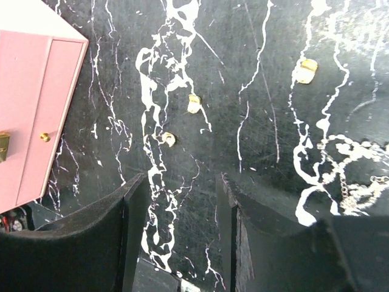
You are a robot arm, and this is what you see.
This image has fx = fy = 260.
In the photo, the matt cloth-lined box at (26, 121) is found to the left of the gripper.
